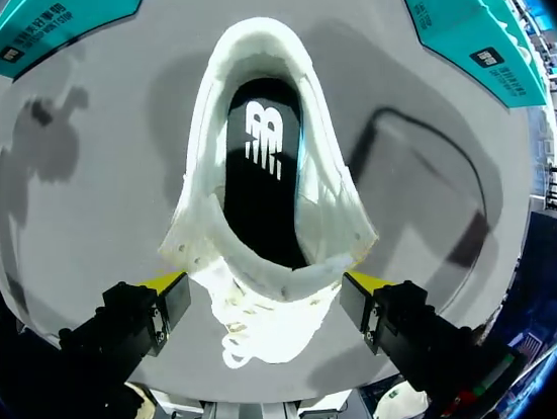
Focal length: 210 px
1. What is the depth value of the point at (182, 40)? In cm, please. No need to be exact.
around 16 cm
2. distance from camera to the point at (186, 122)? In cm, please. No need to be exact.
around 18 cm
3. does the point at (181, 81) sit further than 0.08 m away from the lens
yes
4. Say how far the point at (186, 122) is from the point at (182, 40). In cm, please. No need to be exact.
around 10 cm
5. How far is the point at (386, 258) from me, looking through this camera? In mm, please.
around 237 mm
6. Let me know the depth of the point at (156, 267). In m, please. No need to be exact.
around 0.20 m
